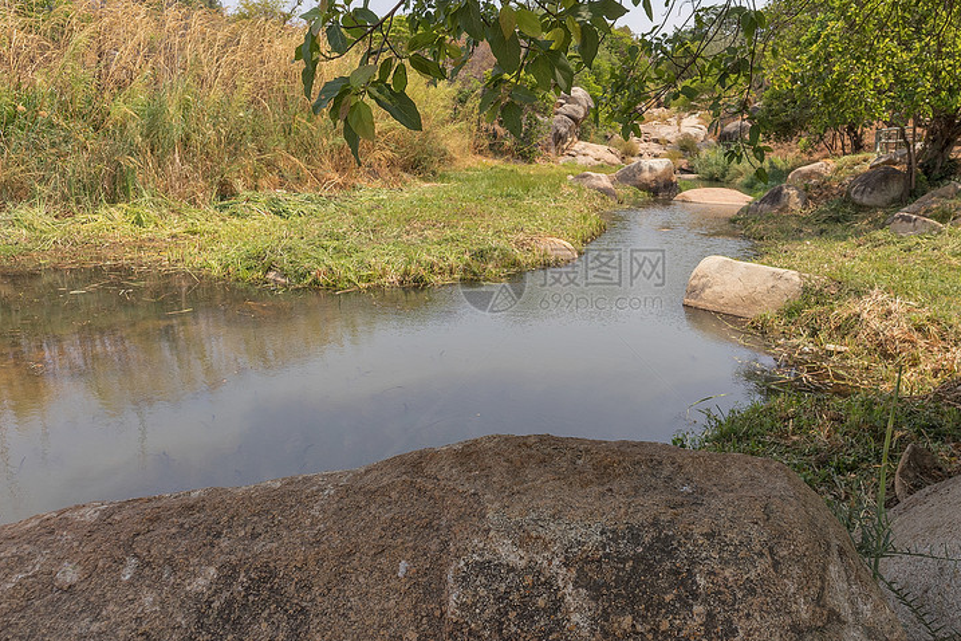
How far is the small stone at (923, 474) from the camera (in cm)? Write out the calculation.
Opposite edges: (894, 491), (943, 465)
True size ≈ 22.3 cm
Size in the image = √((943 - 894)² + (491 - 465)²) = 55 px
Focal length ≈ 690 px
Distance from the camera = focal length · true size / size in the image = 690 · 22.3 / 55 = 279.8 cm
